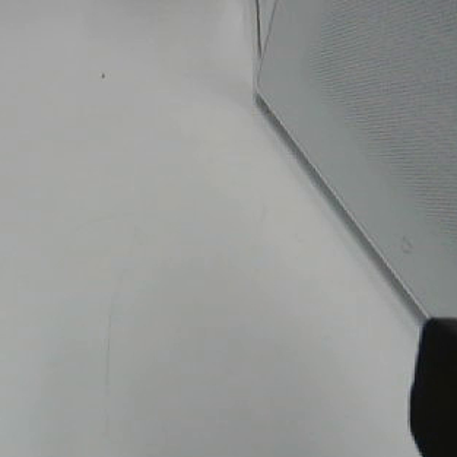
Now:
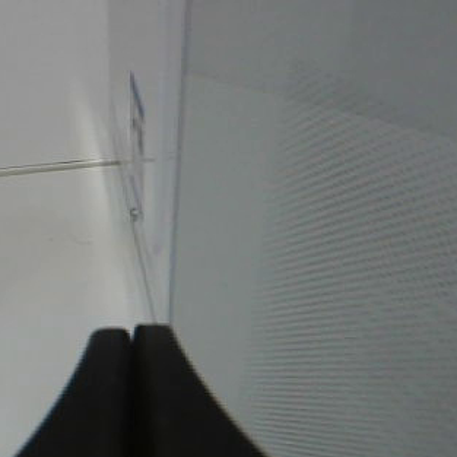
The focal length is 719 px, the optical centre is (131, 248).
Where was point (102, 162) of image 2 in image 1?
out of view
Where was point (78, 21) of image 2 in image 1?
out of view
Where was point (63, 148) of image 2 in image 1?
out of view
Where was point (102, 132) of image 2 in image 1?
out of view
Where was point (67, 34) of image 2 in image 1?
out of view
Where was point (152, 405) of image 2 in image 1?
on the gripper
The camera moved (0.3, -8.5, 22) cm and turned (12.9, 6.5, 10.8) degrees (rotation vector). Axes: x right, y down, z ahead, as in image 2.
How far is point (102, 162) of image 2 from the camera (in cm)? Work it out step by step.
In image 1: out of view, so can't triangulate
Estimated depth: about 51.9 cm
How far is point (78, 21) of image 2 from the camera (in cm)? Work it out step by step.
In image 1: out of view, so can't triangulate
Estimated depth: about 71.2 cm
